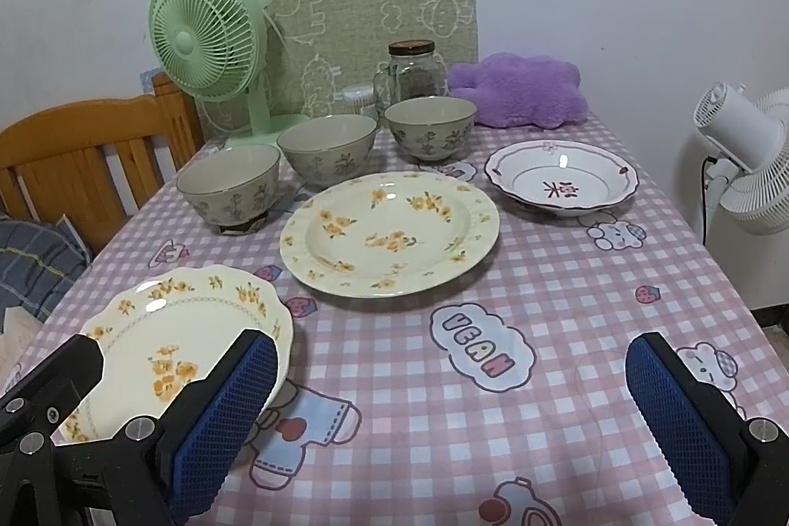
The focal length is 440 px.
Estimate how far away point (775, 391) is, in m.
0.242
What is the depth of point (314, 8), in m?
0.684
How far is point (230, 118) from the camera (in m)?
0.780
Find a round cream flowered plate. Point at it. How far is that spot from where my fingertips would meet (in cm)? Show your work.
Where the fingertips would meet: at (453, 333), depth ≈ 12.9 cm
Round cream flowered plate: at (389, 234), depth ≈ 44.2 cm
Forward = object depth − fingertip depth = 44.2 − 12.9 = 31.3 cm
Right of the fingertips ≈ -6.3 cm
Down from the fingertips ≈ -1.5 cm
Total distance = √(forward² + right² + down²) = √(31.3² + (-6.3)² + (-1.5)²) = 32.0 cm
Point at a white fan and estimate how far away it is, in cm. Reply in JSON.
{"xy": [775, 159], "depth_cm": 59.2}
